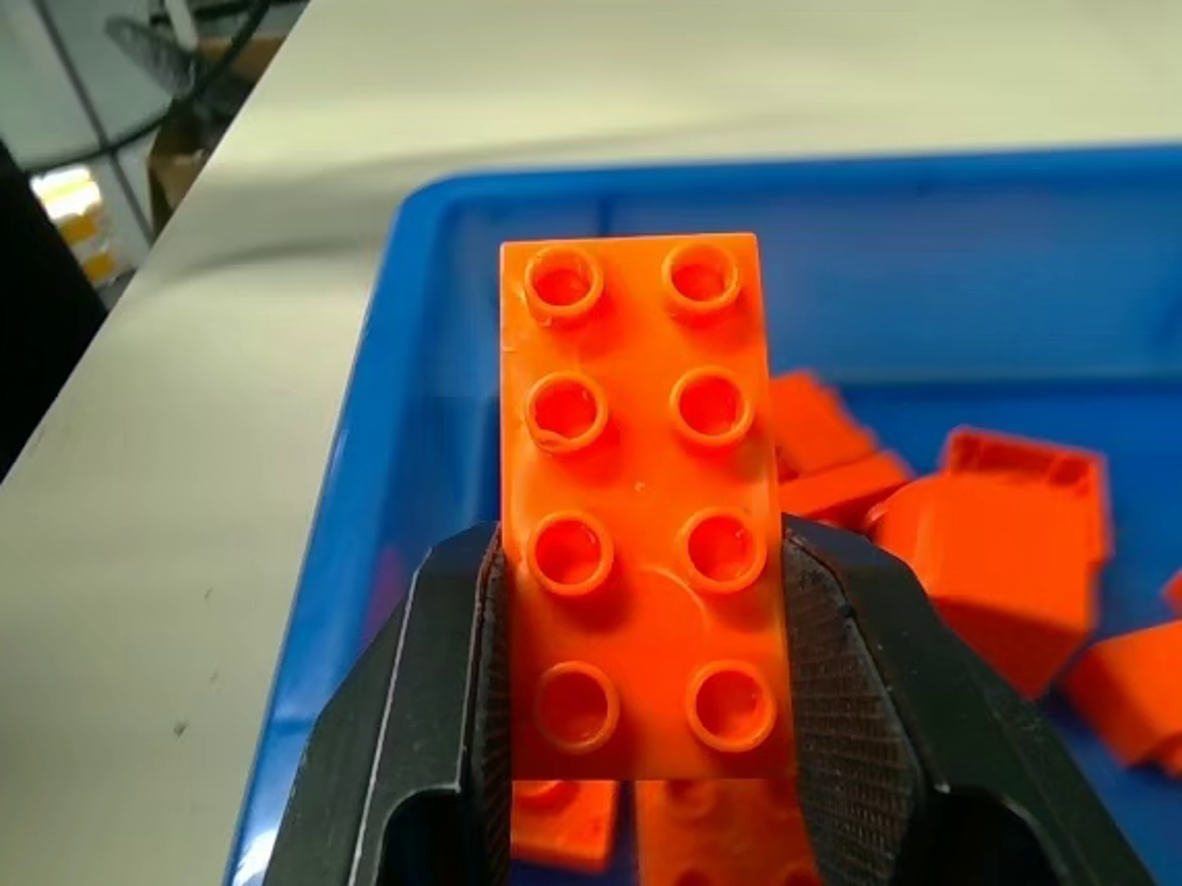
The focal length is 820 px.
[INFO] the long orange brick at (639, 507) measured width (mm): 30
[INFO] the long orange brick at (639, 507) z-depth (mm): 89
